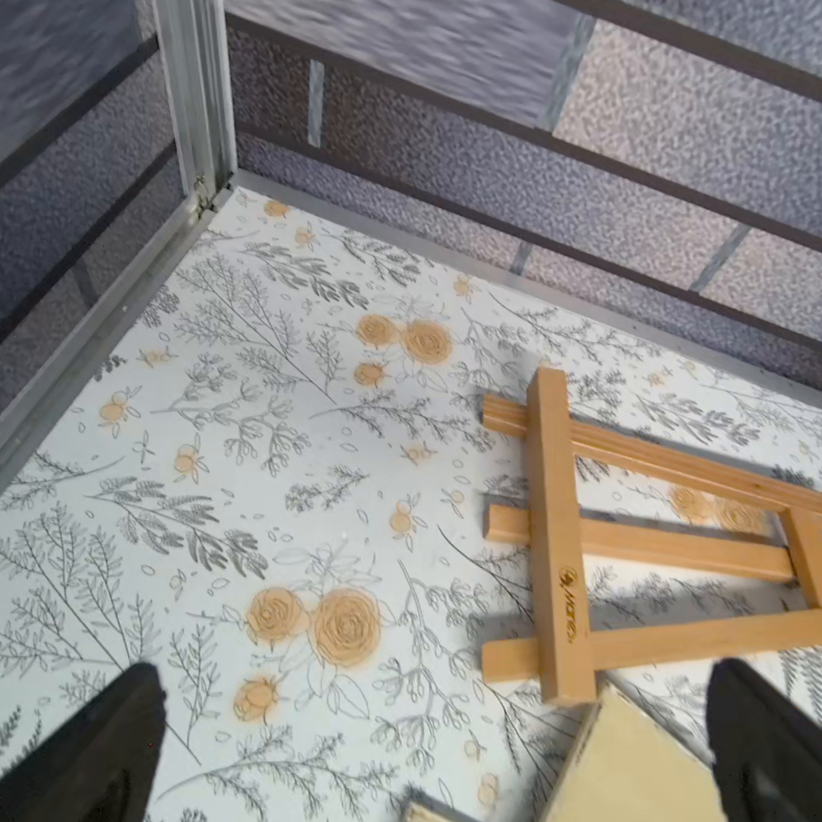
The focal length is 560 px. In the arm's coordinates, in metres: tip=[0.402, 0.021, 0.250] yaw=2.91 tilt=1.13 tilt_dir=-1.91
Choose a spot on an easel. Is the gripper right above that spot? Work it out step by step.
Easel: at (566, 652)
Going straight down, the gripper lands at: (332, 771)
Gap right in the image ≈ 0.111 m
Gap up in the image ≈ 0.047 m
Image right, in the arm's axes = (cos(yaw), sin(yaw)) = (cos(2.91), sin(2.91)) = (-0.973, 0.230)
Image up, in the arm's axes = (-sin(yaw), cos(yaw)) = (-0.230, -0.973)
Move = gap right * image right + gap up * image up = 0.111 * (-0.973, 0.230) + 0.047 * (-0.230, -0.973) = (-0.119, -0.020) m
Goal = tip + move = (0.402, 0.021) + (-0.119, -0.020) = (0.283, 0.001) m
Distance to move = sqrt((-0.119)^2 + (-0.020)^2) = 0.121 m
Lined up (within 0.02 m)? 0.121 >= 0.02, so no
